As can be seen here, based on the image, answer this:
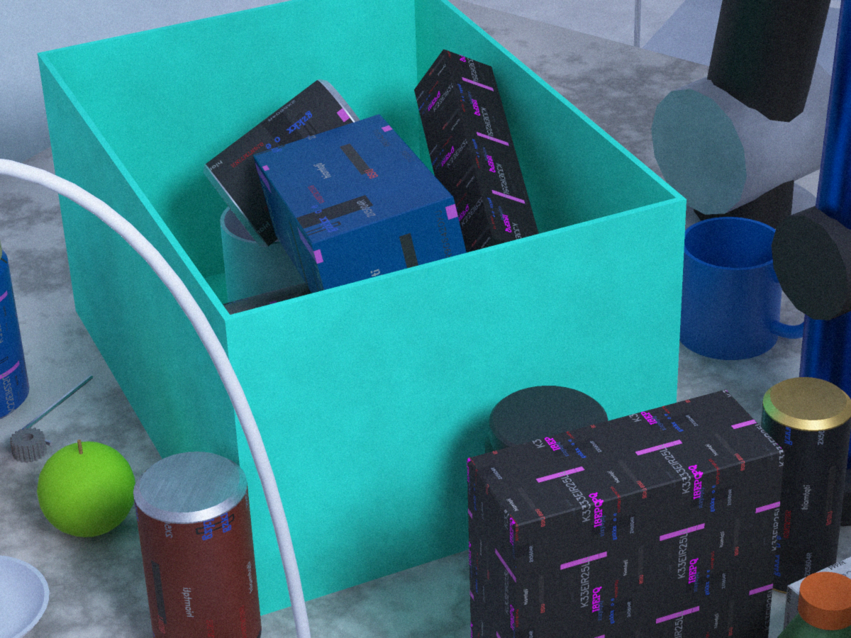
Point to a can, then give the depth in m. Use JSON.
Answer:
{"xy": [198, 548], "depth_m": 1.118}

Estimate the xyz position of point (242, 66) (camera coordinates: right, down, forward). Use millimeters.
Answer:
(-138, -191, 1475)

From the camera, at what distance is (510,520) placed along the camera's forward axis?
0.967 metres

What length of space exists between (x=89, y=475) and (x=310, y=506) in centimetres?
16.0

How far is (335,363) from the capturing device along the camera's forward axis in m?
1.143

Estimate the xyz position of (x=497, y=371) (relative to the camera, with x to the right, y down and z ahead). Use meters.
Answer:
(0.044, 0.032, 1.199)

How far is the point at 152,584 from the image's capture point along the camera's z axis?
3.762 ft

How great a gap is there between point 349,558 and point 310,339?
170mm

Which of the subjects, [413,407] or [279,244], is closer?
[413,407]

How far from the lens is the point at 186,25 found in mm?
1438

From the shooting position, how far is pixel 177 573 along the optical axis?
44.41 inches

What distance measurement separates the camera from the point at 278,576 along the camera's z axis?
1.205m

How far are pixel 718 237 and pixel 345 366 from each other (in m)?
0.425

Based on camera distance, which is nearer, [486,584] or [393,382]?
[486,584]

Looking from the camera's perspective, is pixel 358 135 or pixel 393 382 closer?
pixel 393 382

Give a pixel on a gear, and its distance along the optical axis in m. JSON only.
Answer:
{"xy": [28, 444], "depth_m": 1.351}

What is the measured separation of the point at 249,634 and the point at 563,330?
266 mm

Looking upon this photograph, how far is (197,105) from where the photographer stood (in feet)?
4.837

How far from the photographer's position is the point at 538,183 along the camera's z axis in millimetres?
1382
